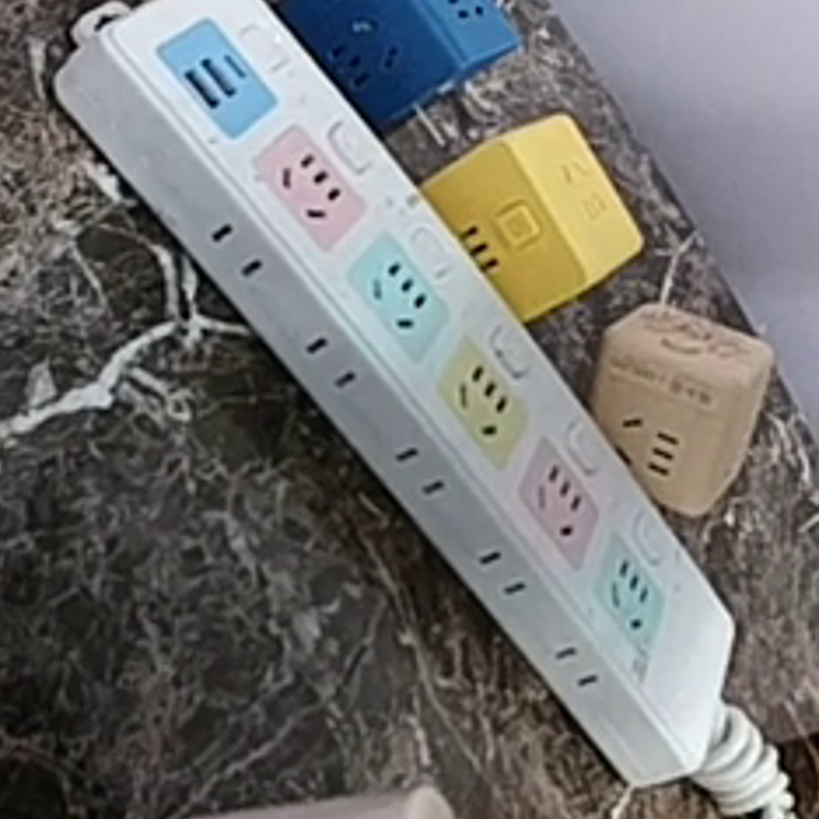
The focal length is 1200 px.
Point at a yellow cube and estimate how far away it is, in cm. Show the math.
Location: (533, 208)
Opposite edges: (487, 140), (586, 289)
Apparent span = sqrt((586 - 487)**2 + (289 - 140)**2) = 179 px
Actual span ~ 5.9 cm
Distance = focal length * actual span / apparent span = 1200 * 5.9 / 179 = 39.6 cm
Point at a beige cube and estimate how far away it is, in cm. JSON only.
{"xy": [680, 383], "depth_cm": 40.3}
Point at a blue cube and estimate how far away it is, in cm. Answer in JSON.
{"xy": [393, 15], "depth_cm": 37.0}
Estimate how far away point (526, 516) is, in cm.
36.0
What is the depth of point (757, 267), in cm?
68.1
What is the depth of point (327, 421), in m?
0.357
